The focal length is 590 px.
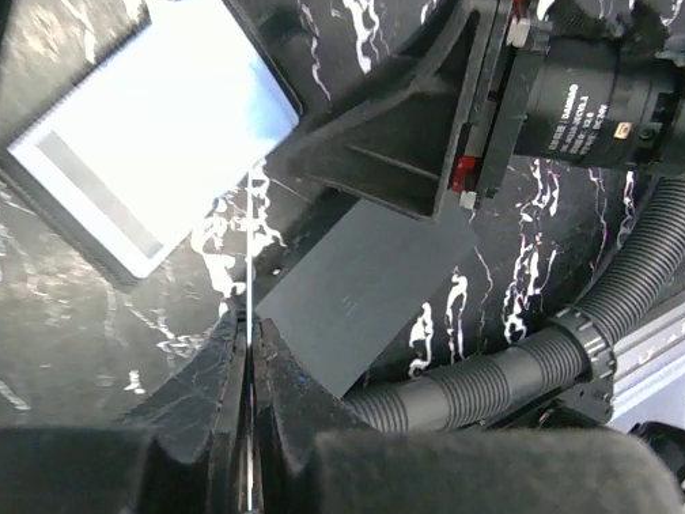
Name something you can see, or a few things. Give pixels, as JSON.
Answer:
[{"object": "credit card", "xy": [250, 291]}]

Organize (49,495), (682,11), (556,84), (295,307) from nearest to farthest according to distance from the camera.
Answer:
(49,495), (556,84), (295,307), (682,11)

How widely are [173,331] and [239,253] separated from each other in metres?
0.063

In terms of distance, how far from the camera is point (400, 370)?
1.526ft

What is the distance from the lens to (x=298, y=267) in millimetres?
360

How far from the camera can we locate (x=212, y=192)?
0.330m

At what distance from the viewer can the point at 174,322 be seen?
0.345m

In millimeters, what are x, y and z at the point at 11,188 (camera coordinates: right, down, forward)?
(-166, -35, 275)

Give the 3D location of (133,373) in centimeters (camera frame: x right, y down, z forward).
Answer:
(-12.5, 7.0, 33.7)

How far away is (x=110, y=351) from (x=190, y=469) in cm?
31.2

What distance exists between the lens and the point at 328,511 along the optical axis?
0.034 m

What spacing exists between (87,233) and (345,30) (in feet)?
0.665

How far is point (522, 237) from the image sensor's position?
0.516 m

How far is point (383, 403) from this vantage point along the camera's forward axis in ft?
1.356

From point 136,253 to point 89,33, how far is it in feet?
0.383

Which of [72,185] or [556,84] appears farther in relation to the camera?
[72,185]

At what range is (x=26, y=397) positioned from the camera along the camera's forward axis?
301 millimetres

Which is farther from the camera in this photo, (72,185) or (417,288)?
(417,288)
